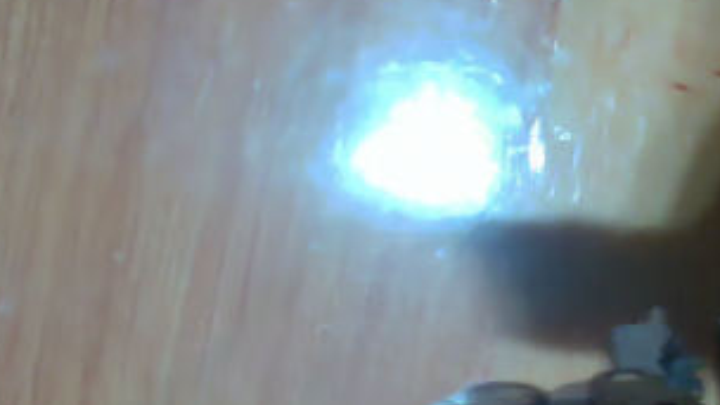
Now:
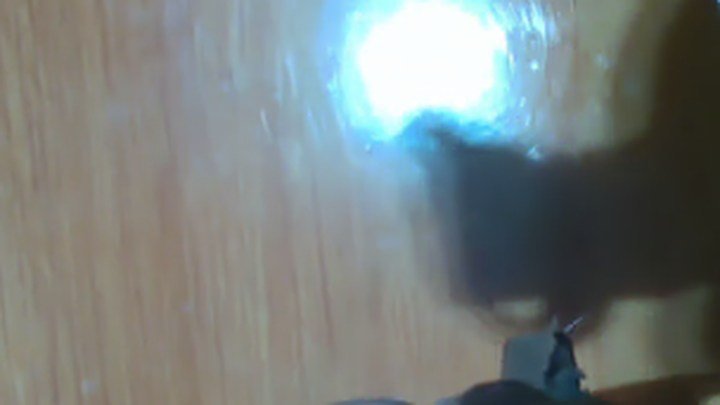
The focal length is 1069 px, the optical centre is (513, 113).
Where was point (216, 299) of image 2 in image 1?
[146, 257]
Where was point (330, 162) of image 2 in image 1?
[286, 157]
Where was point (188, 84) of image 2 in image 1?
[177, 51]
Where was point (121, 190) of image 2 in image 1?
[89, 133]
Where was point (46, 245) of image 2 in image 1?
[5, 164]
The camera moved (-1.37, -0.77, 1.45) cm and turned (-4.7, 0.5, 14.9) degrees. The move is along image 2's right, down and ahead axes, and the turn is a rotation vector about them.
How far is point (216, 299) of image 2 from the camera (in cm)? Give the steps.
Match in image 1: (146, 257)
Lens distortion: small
With the camera's turn undone = (146, 257) rotated by (4.7, -0.5, -14.9) degrees = (178, 259)
Shift in y = 259 − 299 = -40 px
Pixels from centre = 259 − 113 = 146 px
Depth = (focal length × move down − pixels from centre × move ahead) / shift = (1069 × (-0.77) − 146 × 1.45) / (-40) = (-823.13 − 211.7) / (-40) = -1034.83 / (-40) = 25.9 cm
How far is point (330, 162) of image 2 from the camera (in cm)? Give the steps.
Match in image 1: (286, 157)
Lens distortion: small
With the camera's turn undone = (286, 157) rotated by (4.7, -0.5, -14.9) degrees = (284, 128)
Shift in x = 284 − 330 = -46 px
Pixels from centre = 284 − 513 = -229 px
Depth = (focal length × move right − pixels from centre × move ahead) / shift = (1069 × (-1.37) − (-229) × 1.45) / (-46) = (-1464.53 − (-332.05)) / (-46) = -1132.48 / (-46) = 24.6 cm
